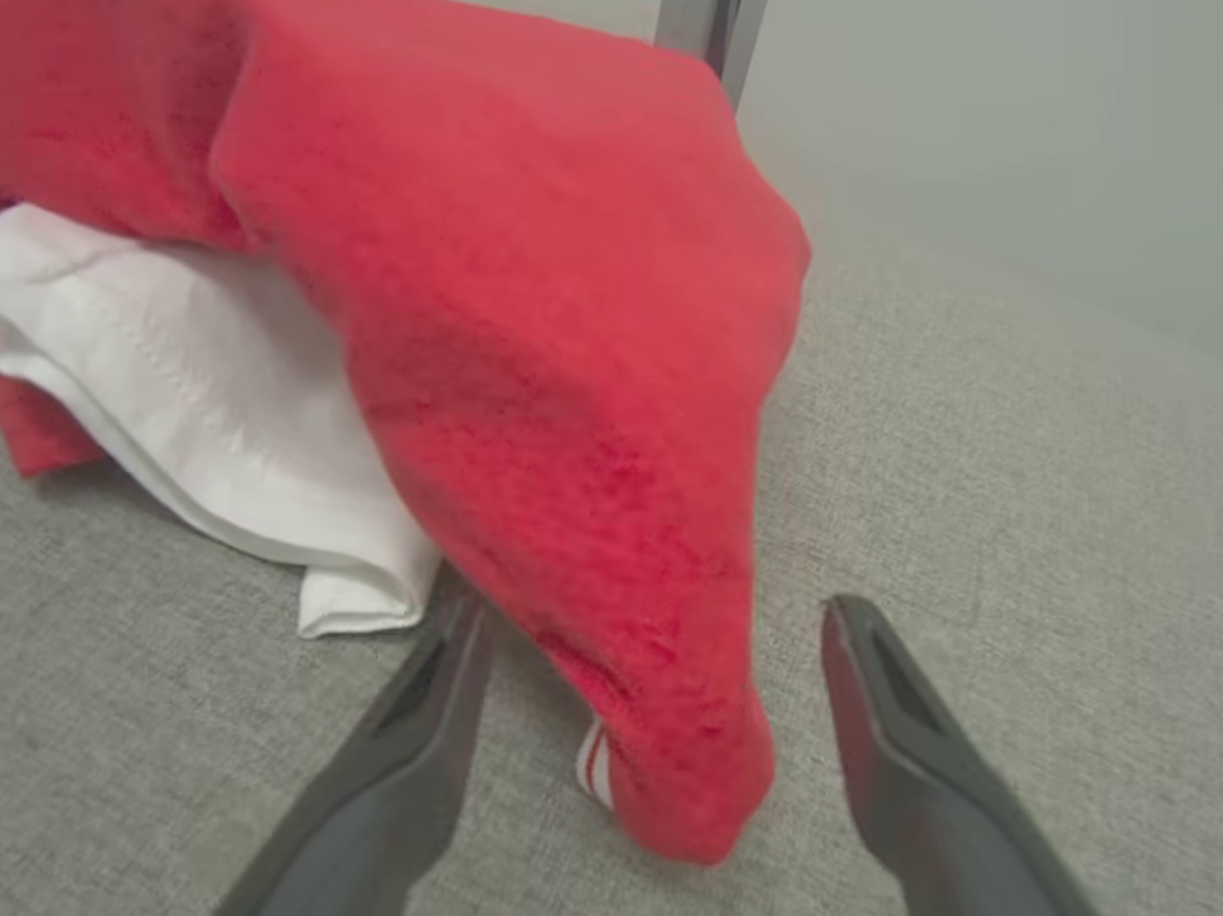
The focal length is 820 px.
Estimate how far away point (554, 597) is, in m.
0.103
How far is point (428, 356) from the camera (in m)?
0.101
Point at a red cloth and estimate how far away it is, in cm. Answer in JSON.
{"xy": [478, 164], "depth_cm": 10.7}
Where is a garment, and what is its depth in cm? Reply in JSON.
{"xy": [174, 342], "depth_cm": 12.9}
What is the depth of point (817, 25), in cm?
52.3
